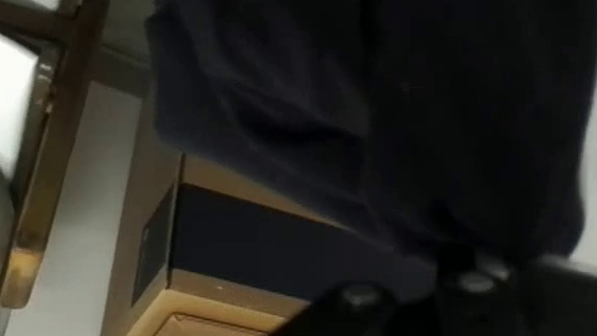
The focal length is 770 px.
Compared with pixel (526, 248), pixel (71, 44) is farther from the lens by 88 cm.
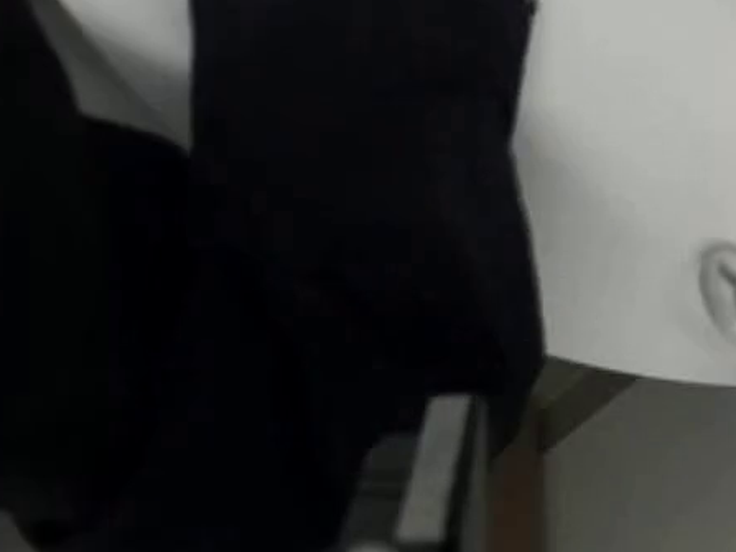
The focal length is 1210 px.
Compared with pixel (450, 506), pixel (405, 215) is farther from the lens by 36 cm.
